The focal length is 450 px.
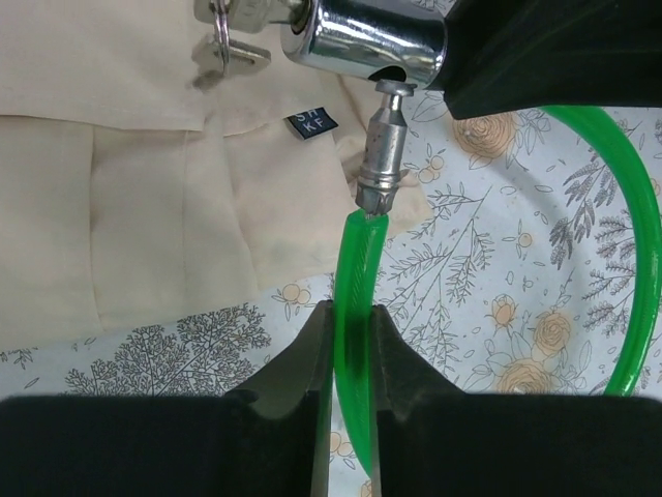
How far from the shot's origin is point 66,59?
0.18m

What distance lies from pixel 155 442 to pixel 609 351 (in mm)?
330

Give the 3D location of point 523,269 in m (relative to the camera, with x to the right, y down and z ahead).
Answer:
(0.123, 0.014, 0.276)

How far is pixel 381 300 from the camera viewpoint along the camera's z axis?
265 millimetres

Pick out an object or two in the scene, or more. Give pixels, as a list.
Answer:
- green cable (647,238)

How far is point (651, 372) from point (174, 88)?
342mm

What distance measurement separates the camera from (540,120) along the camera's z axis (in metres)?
0.27

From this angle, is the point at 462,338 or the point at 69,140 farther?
the point at 462,338

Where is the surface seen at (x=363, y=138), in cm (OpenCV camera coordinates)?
(1.8, -5.8, 23.6)

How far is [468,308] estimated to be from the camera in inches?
10.72

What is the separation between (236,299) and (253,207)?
51 mm

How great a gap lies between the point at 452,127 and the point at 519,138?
45 mm

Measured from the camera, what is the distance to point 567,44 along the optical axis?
0.337ft

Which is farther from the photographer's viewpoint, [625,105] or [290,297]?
[290,297]

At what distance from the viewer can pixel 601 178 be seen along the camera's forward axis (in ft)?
0.91

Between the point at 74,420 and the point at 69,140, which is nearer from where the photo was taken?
the point at 74,420

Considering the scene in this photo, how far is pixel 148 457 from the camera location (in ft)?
0.10

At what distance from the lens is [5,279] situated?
0.18 m
